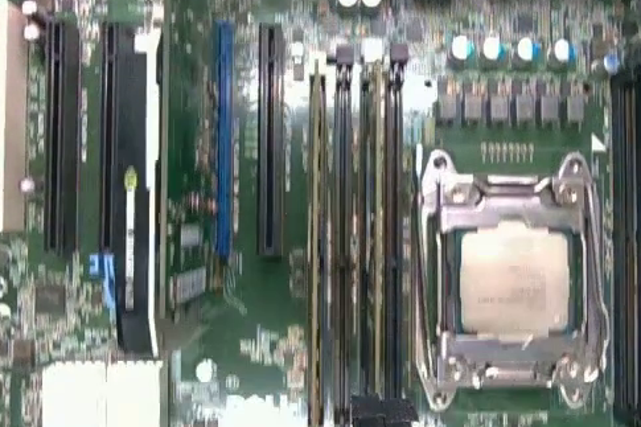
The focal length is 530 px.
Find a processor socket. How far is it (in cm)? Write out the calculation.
Position in the image: (506, 282)
Endpoints: (511, 176), (511, 386)
Size in the image = 386 - 176 = 210 px
True size ~ 8.3 cm
Distance from the camera = focal length * true size / size in the image = 530 * 8.3 / 210 = 20.9 cm
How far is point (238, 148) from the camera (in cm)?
20.9
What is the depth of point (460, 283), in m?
0.20
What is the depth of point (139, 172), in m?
0.14
